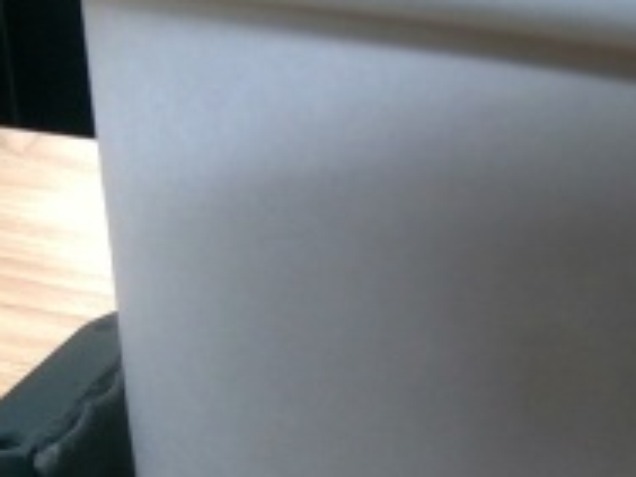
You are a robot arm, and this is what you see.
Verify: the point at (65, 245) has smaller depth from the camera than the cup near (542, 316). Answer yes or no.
No
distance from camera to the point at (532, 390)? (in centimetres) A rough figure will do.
5 cm
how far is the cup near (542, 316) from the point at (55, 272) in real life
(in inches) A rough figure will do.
10 in
